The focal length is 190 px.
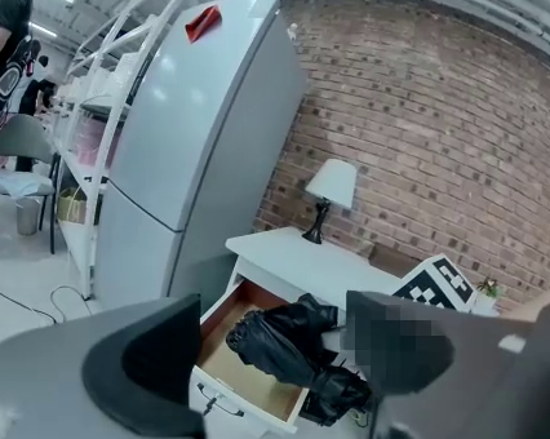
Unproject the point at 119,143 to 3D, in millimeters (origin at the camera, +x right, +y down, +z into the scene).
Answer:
(-660, -304, 665)

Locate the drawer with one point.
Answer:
[245, 375]

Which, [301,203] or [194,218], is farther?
[301,203]

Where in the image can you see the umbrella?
[289,345]

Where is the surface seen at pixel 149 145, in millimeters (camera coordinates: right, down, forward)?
(-440, -250, 584)

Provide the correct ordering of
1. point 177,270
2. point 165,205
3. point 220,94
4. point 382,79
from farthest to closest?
point 382,79, point 177,270, point 165,205, point 220,94

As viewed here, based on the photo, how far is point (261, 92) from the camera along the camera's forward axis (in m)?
0.611

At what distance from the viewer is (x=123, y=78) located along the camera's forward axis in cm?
65.3

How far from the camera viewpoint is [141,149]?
0.602 m

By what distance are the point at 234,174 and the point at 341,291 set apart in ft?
1.735

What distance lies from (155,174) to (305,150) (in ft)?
2.435

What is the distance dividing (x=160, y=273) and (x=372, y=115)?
1.168 m

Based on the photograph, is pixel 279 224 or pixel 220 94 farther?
pixel 279 224

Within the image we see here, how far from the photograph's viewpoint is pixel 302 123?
100.6 centimetres

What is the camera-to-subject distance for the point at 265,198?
110.3 centimetres

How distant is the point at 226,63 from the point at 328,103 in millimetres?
678

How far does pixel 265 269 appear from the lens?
1.448 feet

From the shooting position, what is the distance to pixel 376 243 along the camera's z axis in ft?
2.908

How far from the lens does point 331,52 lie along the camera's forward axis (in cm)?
92.0
